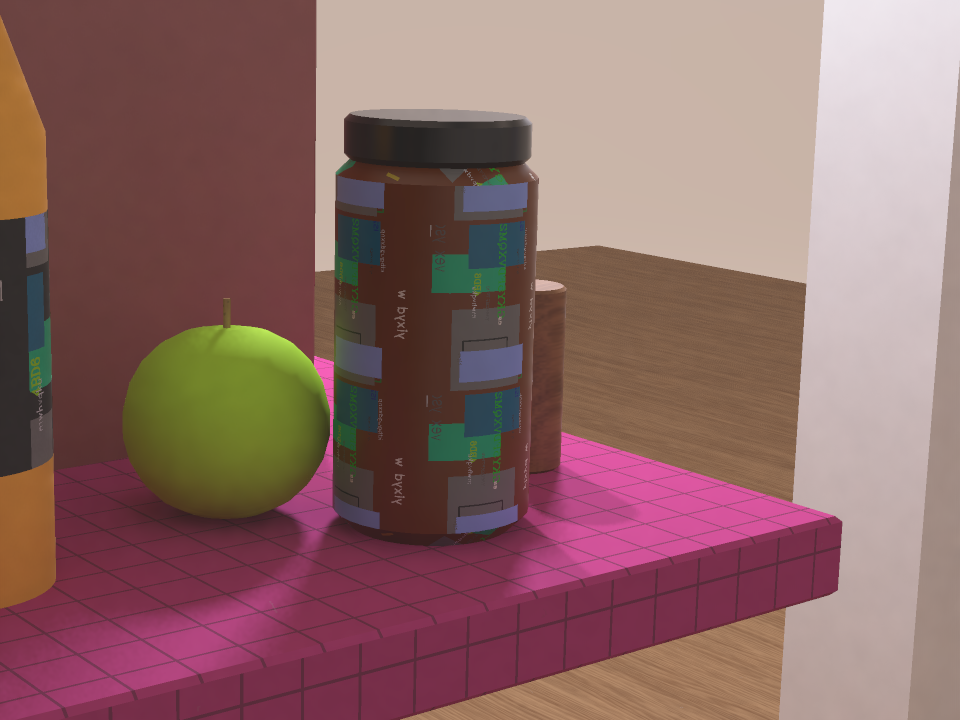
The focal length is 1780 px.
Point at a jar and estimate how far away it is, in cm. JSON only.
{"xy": [434, 324], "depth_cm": 57.5}
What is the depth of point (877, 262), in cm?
200.0
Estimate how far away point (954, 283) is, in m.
1.950
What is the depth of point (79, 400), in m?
0.678
